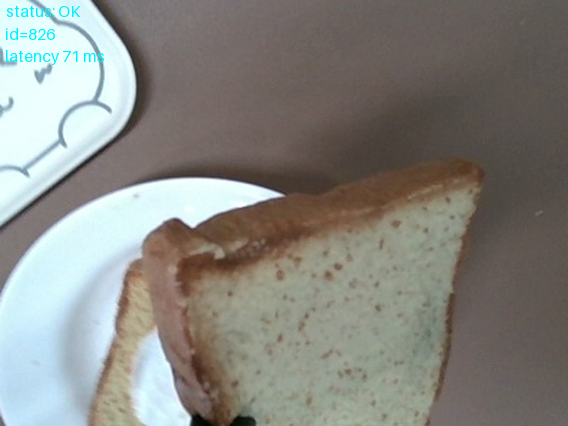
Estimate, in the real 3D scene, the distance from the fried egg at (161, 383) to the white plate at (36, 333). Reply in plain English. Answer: The Euclidean distance from the fried egg at (161, 383) to the white plate at (36, 333) measures 75 millimetres.
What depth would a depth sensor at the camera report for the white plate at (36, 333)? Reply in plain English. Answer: The distance between the camera and the white plate at (36, 333) comes out to 294 millimetres.
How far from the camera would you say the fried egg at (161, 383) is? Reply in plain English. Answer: Seen from the camera, the fried egg at (161, 383) lies at a depth of 313 millimetres.
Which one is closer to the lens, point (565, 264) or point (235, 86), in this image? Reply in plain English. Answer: Of point (565, 264) and point (235, 86), the camera is closer to point (235, 86).
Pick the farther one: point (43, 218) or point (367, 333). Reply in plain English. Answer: Comparing how far point (43, 218) and point (367, 333) are from the camera, the farther is point (43, 218).
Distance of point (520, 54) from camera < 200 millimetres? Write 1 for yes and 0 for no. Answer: 0
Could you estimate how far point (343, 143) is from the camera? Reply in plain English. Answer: Point (343, 143) appears at a camera distance of 303 millimetres.
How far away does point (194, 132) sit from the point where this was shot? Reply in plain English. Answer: Seen from the camera, point (194, 132) lies at a depth of 294 millimetres.
